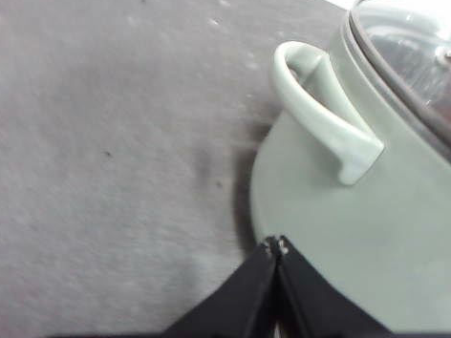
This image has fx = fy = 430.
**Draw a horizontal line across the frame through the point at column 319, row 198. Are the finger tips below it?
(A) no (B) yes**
B

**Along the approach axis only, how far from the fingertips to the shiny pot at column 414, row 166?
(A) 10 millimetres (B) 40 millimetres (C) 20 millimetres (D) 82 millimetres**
B

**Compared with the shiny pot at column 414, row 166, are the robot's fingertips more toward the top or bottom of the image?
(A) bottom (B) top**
A

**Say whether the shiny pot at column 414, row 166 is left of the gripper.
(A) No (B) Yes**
A

